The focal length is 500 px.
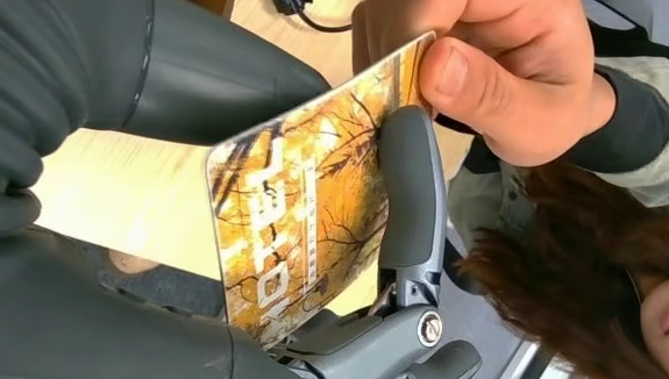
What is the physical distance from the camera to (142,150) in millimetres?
354

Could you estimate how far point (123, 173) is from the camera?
350 millimetres

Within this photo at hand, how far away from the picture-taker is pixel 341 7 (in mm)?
403

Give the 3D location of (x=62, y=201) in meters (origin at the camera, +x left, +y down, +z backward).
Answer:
(0.169, 0.009, -0.332)

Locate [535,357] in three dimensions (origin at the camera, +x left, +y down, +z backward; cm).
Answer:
(-120.9, 100.8, -282.6)

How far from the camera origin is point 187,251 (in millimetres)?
401

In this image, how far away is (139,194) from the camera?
1.188 ft

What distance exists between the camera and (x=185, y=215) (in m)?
0.389

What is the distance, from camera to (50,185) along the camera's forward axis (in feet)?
1.063

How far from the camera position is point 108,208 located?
352 mm

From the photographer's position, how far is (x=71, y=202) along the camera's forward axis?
33.5 centimetres
